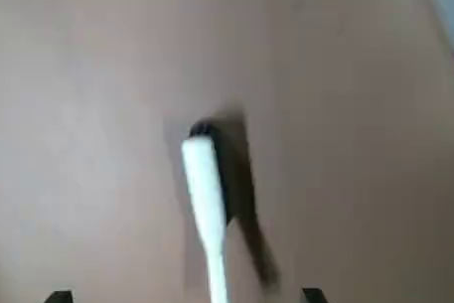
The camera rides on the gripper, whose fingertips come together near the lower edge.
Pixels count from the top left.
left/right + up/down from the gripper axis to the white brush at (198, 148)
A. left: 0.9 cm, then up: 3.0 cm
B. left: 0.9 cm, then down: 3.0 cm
A.
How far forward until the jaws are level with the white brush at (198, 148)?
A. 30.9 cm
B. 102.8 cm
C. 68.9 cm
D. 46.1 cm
A.
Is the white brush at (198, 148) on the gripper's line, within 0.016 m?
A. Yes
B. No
B.
